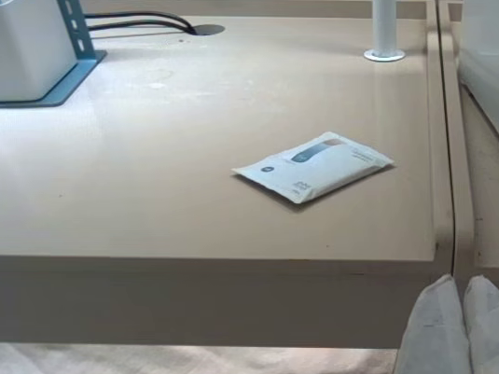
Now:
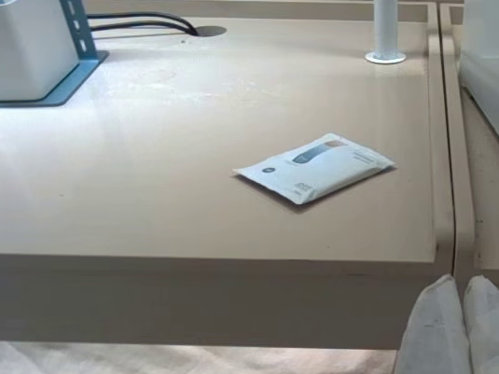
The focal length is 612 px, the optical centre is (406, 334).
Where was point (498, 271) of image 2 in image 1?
[498, 270]
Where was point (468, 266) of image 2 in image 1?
[468, 264]
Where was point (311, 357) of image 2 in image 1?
[311, 356]
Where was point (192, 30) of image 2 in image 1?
[190, 29]
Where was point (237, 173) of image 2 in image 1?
[236, 173]
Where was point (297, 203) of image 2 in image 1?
[296, 203]
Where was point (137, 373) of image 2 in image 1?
[138, 373]
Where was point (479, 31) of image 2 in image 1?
[478, 27]
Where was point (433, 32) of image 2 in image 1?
[432, 29]
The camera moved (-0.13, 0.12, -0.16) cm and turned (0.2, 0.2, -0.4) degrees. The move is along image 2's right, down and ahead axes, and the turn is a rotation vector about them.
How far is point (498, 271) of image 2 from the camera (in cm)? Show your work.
In image 1: (498, 270)
Lens distortion: small
Corrected for the turn = (498, 270) rotated by (-0.2, -0.2, 0.4) degrees = (496, 273)
Shift in x = 496 - 498 = -2 px, too small to triangulate
Depth by eye ~ 47.6 cm
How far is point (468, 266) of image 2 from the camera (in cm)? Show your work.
In image 1: (468, 264)
Lens distortion: small
Corrected for the turn = (468, 264) rotated by (-0.2, -0.2, 0.4) degrees = (466, 267)
Shift in x = 466 - 468 = -2 px, too small to triangulate
Depth by eye ~ 47.3 cm
